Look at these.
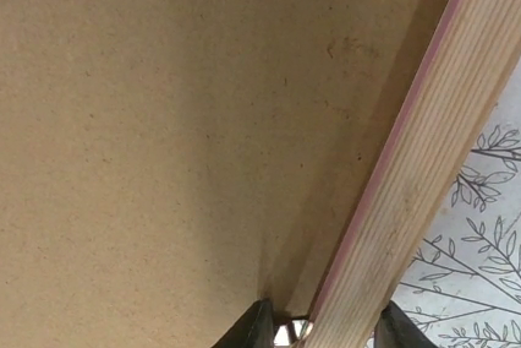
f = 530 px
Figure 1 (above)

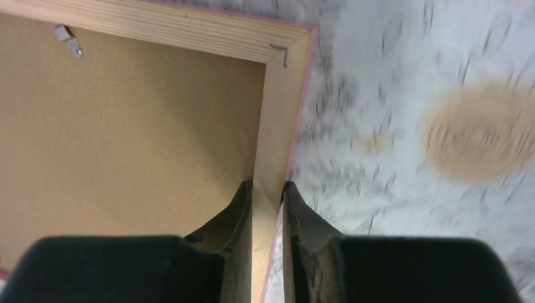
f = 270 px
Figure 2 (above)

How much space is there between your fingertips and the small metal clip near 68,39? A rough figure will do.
About 132 millimetres from the small metal clip near 68,39.
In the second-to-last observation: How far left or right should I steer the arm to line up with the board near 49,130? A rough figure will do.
Roughly 68 millimetres left for the board near 49,130.
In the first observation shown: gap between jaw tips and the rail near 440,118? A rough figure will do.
Distance is 63 millimetres.
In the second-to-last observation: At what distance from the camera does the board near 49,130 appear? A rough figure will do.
Somewhere near 130 millimetres.
